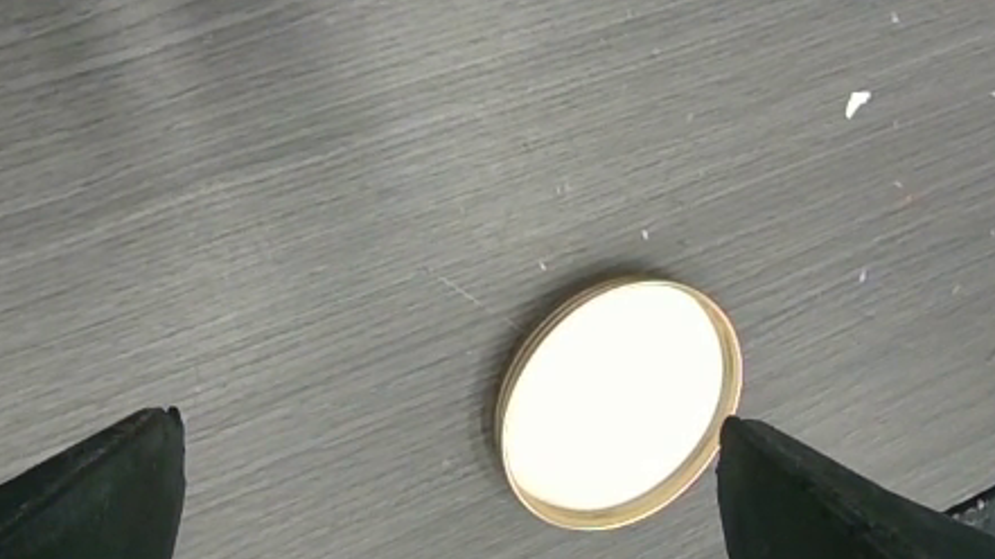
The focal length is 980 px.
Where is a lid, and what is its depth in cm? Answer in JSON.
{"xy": [628, 366], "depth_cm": 30.4}
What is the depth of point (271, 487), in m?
0.274
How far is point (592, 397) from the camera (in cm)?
30.3
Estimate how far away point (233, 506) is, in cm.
27.1
